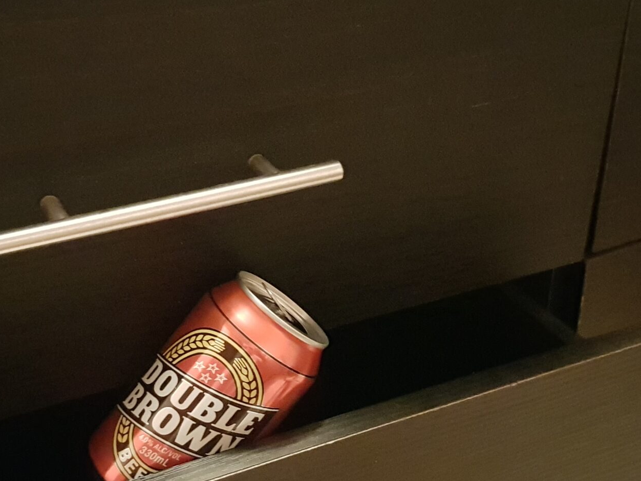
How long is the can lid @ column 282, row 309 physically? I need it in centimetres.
5.2 cm.
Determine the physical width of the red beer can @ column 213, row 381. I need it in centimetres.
5.9 cm.
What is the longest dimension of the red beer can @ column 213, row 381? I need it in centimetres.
11.8 cm.
